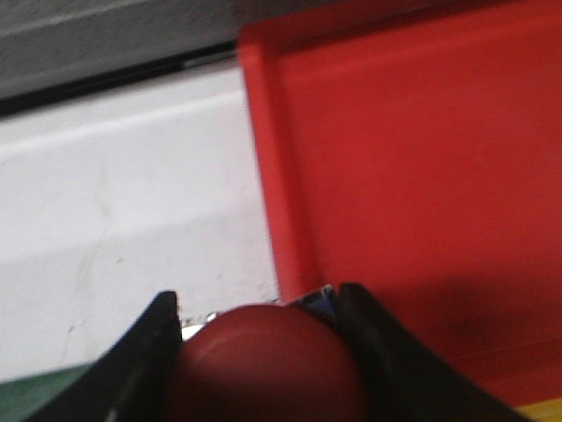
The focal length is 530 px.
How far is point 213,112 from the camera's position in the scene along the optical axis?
1.151ft

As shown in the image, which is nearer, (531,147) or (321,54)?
(531,147)

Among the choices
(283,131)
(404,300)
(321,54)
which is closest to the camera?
(404,300)

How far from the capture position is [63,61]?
299mm

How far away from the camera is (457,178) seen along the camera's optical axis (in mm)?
323

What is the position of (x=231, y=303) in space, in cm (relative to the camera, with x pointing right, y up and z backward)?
(-2.9, -5.5, -31.7)

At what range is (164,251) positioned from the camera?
329 mm

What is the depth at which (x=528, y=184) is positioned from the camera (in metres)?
0.318

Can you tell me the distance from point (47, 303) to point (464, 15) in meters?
0.322

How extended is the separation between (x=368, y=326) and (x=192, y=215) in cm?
25.1

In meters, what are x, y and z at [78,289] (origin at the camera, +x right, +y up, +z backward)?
(-0.127, -0.049, -0.328)

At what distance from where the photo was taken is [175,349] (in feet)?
0.320

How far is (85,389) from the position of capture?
0.076 m

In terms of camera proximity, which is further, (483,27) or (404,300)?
(483,27)

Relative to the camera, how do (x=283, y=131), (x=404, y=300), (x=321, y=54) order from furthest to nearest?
(x=321, y=54), (x=283, y=131), (x=404, y=300)

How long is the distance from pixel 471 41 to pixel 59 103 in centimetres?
28.2

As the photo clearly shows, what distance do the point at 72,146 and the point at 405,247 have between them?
0.751 ft

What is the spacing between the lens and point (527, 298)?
0.299m

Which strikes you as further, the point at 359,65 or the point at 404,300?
the point at 359,65

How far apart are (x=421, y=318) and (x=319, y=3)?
0.185 m

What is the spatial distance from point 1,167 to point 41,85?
6.3 cm

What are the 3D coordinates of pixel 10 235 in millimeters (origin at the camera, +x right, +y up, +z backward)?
(-178, -16, -341)

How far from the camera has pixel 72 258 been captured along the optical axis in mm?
334
